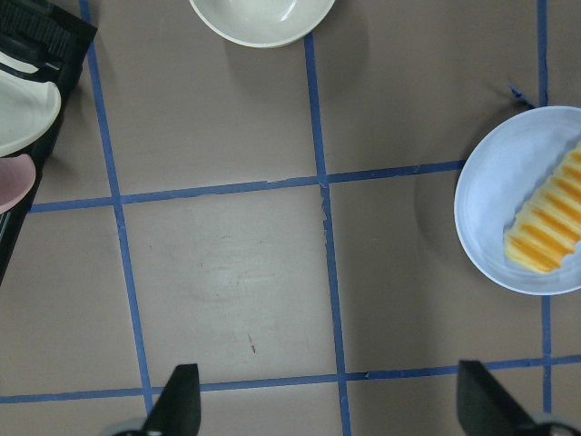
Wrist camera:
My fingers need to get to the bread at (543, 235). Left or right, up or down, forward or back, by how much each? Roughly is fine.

right 24 cm, up 1 cm, forward 27 cm

